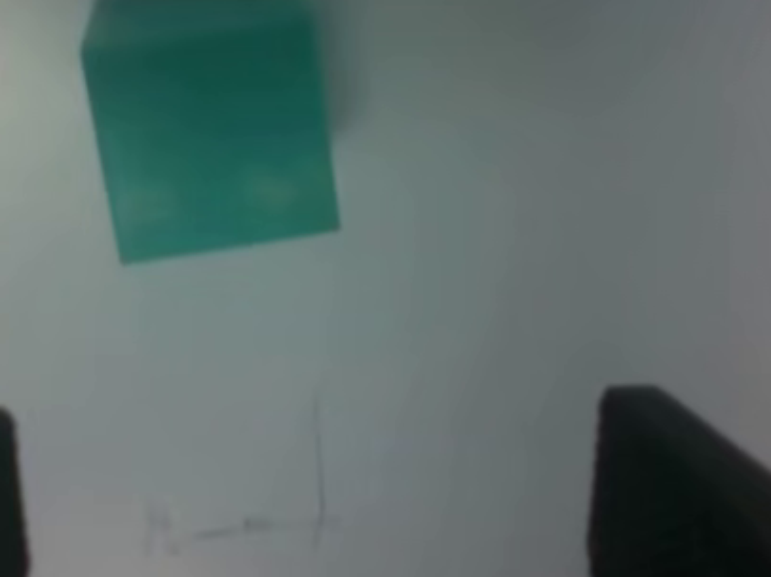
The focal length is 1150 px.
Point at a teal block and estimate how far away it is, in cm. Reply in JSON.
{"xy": [204, 80], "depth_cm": 19.7}
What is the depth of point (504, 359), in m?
0.261
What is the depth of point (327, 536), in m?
0.272
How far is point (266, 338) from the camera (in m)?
0.255
